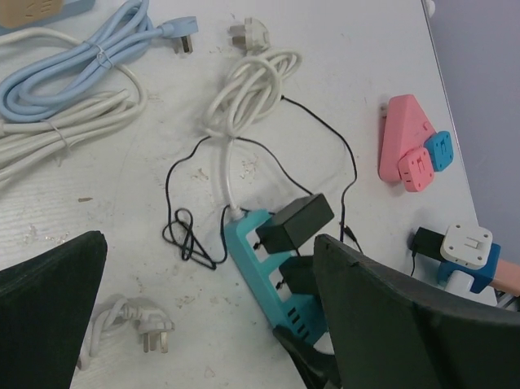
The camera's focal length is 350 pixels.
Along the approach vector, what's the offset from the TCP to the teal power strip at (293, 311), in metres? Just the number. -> 0.066
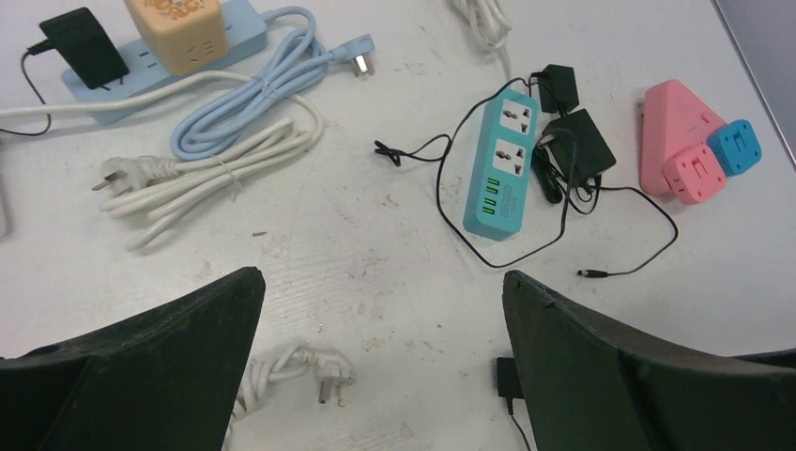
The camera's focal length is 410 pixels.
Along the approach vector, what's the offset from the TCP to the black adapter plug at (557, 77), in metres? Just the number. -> 0.349
